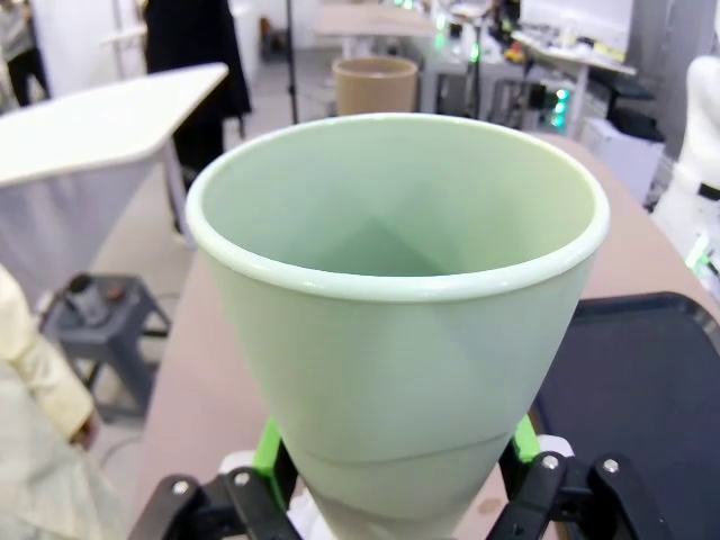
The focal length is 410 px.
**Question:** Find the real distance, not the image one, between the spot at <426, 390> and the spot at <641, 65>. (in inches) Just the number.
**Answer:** 167.1

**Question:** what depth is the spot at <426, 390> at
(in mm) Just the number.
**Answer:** 61

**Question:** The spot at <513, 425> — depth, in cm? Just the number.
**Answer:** 8.3

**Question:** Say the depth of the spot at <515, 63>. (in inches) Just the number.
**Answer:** 66.1

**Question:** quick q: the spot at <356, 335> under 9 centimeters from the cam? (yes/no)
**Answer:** Yes.

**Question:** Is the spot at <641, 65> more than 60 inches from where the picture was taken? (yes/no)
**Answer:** Yes.

